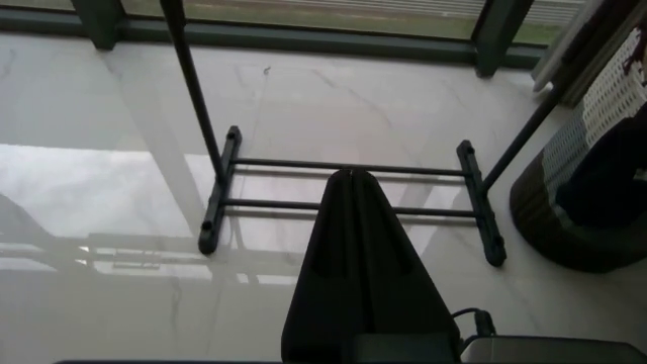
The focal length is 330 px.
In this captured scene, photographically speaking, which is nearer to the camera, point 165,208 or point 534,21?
point 165,208

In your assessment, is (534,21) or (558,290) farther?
(534,21)

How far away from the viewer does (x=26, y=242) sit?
0.772 meters

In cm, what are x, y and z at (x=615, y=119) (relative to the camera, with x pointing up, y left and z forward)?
(11.6, -52.5, 57.6)

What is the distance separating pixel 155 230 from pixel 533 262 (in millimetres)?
957

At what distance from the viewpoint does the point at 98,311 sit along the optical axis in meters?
0.692

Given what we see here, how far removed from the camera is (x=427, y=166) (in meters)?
1.006

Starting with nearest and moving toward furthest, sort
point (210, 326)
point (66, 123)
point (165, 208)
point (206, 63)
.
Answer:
1. point (210, 326)
2. point (165, 208)
3. point (66, 123)
4. point (206, 63)

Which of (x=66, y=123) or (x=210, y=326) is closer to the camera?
(x=210, y=326)

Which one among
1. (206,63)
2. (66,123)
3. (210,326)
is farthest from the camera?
(206,63)

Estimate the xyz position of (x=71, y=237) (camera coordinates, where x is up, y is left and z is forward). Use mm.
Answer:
(-125, 597, 788)

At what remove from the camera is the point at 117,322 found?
2.245 feet

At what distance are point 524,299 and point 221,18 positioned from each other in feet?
4.582

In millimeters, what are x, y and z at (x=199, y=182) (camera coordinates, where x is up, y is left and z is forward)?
(7, 332, 914)

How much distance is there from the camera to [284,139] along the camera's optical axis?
3.399ft

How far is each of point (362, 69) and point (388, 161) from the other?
469 mm

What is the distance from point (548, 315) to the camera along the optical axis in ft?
2.457

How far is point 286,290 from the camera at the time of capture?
29.41 inches

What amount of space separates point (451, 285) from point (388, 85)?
30.11 inches

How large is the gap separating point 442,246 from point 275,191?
46.4 cm

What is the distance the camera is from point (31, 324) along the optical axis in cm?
67.0

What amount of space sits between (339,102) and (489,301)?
2.495 feet

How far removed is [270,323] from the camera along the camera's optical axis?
0.705 m
